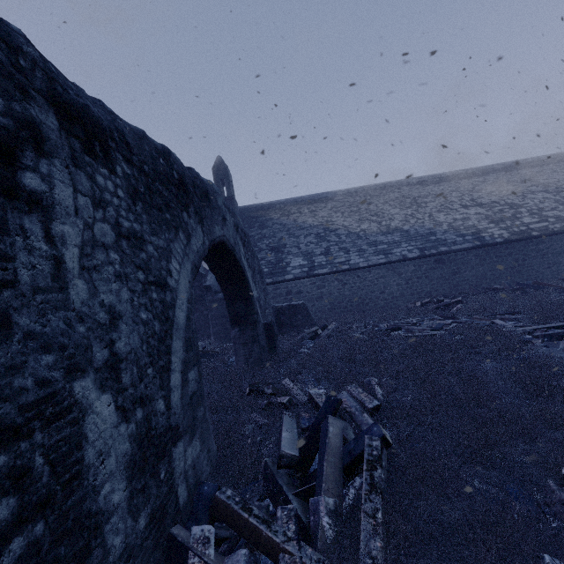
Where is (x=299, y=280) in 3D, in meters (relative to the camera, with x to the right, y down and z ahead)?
(0.93, -0.07, 15.29)

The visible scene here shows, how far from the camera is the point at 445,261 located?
15.4 m

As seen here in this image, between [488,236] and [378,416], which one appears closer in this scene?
[378,416]

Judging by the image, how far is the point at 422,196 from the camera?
19.8m

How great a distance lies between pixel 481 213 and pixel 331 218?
29.7 ft

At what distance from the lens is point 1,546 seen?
1.17 meters

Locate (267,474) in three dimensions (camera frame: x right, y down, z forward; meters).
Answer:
(-0.17, 2.29, 3.35)

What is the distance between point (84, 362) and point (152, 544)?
5.02 ft

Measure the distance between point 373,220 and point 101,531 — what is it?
18.7m

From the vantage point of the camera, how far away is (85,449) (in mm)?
1650

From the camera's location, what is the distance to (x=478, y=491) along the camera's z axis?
2.81m

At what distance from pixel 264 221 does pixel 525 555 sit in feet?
62.0

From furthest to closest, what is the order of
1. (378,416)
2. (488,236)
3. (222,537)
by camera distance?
(488,236)
(378,416)
(222,537)

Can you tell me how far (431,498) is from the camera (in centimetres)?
259

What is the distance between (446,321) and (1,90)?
11859 mm

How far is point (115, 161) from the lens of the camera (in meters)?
2.53

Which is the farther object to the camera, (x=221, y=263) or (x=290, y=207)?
(x=290, y=207)

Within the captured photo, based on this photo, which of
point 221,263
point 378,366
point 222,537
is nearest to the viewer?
point 222,537

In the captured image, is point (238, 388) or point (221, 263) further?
point (221, 263)

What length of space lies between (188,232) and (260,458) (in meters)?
3.29

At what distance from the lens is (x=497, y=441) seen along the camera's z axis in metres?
3.32

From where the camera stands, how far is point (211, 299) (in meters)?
14.8

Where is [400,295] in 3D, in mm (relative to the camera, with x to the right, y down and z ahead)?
(6429, 741, 15297)
